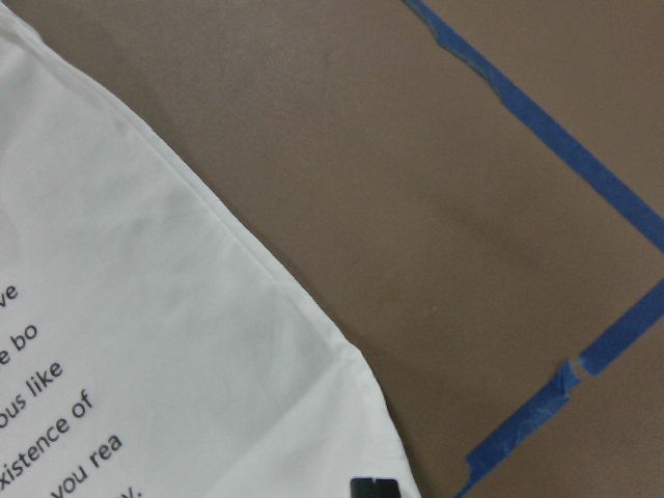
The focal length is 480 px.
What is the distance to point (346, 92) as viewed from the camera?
0.722 ft

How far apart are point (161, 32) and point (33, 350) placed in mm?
166

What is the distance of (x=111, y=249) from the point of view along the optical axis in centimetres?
22.6

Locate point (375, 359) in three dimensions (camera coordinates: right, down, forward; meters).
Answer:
(0.017, 0.047, 0.201)

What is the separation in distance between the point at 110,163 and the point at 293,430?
15.1 centimetres

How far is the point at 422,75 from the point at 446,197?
57 mm

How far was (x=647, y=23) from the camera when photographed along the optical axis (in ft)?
0.666

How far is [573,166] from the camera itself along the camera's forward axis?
0.654 ft

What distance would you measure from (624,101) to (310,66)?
0.447 feet

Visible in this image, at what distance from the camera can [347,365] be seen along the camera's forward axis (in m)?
0.201

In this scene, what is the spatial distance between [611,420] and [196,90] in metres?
0.229

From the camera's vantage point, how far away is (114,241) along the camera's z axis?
0.226 m

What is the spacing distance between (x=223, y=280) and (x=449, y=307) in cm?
9.9

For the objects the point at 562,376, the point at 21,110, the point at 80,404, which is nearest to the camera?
the point at 562,376

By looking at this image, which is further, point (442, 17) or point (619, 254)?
point (442, 17)

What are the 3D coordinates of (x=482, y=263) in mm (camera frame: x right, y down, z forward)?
(62, 6, 200)

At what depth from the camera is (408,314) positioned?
0.202 m

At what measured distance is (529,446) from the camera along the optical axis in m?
0.187

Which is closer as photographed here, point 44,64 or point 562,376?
point 562,376

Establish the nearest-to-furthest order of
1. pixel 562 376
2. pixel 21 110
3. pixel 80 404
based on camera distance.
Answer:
pixel 562 376
pixel 80 404
pixel 21 110

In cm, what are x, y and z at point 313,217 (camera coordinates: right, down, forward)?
(-0.9, -1.3, 21.4)

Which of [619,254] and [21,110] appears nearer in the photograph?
[619,254]

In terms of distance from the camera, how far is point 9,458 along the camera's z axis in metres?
0.219
